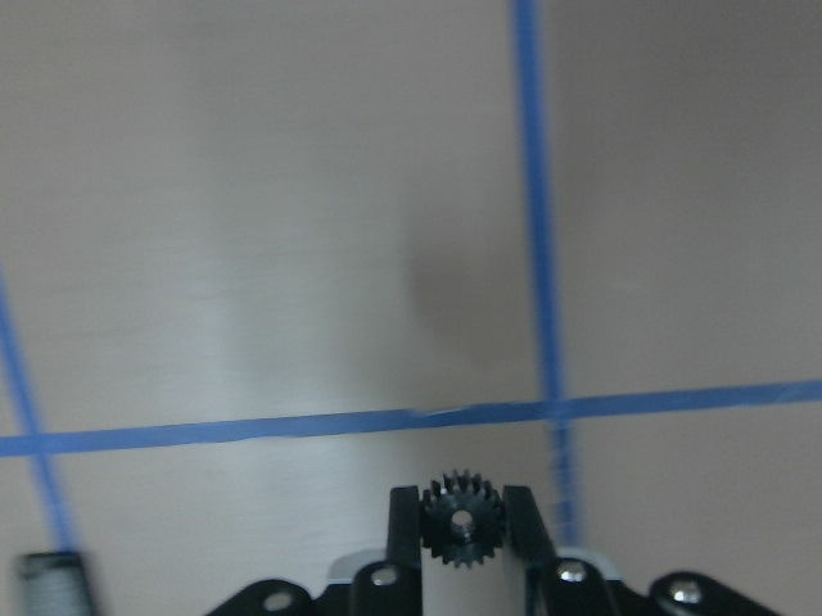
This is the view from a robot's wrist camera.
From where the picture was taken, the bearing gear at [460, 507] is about 14.6cm away.
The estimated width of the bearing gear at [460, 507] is 1.9cm.
